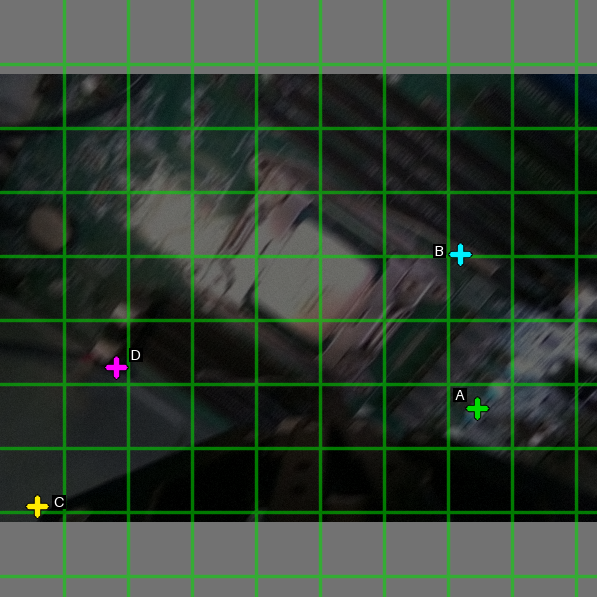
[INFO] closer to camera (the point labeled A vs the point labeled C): the point labeled A
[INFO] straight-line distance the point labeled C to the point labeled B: 10 in
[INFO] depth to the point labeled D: 7 in
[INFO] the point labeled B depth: 6 in
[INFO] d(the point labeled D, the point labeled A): 6 in
